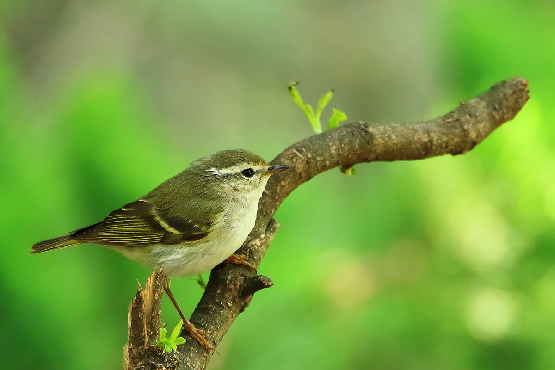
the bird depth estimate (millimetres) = 277
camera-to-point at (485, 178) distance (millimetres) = 354
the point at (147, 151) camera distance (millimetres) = 330
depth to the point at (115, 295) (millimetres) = 310
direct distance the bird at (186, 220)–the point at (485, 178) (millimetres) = 151
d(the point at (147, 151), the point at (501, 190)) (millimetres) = 159
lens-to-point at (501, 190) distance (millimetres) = 347
